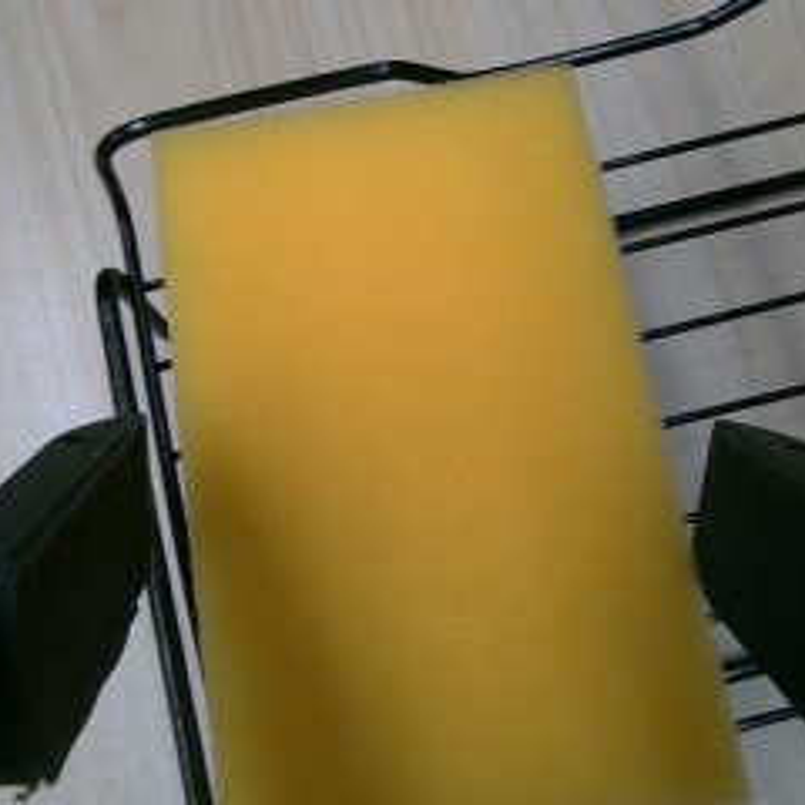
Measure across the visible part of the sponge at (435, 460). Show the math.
Actual span ≈ 6.7 cm
Opposite edges: (189, 490), (658, 434)
Span in pixels = √((658 − 189)² + (490 − 434)²) = 472 px
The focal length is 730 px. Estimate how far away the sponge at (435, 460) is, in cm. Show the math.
Distance from the camera = focal length × actual span / span in pixels = 730 × 6.7 / 472 = 10.4 cm
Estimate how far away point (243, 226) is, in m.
0.11
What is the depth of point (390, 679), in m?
0.10
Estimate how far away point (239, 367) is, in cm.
10.6
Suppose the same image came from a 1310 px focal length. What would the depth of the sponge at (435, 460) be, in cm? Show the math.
Distance from the camera = focal length × actual span / span in pixels = 1310 × 6.7 / 472 = 18.6 cm
